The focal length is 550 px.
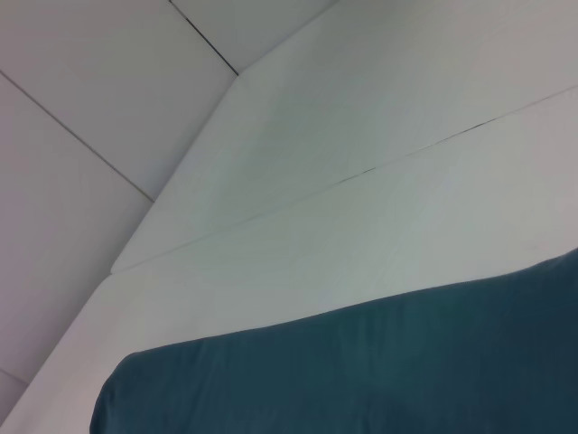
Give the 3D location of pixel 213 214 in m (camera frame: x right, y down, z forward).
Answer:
(-0.118, -0.008, 0.798)

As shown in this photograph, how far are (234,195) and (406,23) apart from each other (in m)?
0.342

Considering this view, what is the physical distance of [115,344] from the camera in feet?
2.362

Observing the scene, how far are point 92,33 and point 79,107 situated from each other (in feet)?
0.513

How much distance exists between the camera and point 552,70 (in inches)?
17.93

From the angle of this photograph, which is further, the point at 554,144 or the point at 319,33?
the point at 319,33

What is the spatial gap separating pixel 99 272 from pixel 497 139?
0.784 m

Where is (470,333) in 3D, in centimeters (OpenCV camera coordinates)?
(9.2, 5.9, 28.8)

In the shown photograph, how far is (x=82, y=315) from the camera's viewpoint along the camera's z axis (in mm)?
918

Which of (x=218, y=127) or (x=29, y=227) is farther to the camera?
(x=218, y=127)

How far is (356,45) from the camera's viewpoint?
0.861m

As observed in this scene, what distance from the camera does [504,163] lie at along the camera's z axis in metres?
0.416

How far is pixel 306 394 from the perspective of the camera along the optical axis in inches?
14.17

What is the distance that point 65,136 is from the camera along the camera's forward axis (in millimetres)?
1007

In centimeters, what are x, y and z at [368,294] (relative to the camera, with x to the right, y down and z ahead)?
(5.7, 5.7, 42.3)

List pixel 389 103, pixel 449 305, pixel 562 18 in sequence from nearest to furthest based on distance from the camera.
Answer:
pixel 449 305, pixel 562 18, pixel 389 103

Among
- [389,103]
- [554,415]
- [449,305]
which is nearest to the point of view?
[554,415]

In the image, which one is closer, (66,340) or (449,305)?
(449,305)

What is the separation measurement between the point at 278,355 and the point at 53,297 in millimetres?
685

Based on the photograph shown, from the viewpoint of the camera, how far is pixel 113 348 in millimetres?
712

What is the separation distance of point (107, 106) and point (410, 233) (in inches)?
32.13

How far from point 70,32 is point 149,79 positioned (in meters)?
0.170

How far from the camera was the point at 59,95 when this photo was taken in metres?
1.010
